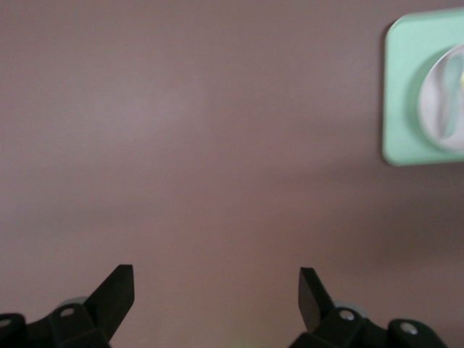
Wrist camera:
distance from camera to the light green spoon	51 cm
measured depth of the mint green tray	50 cm
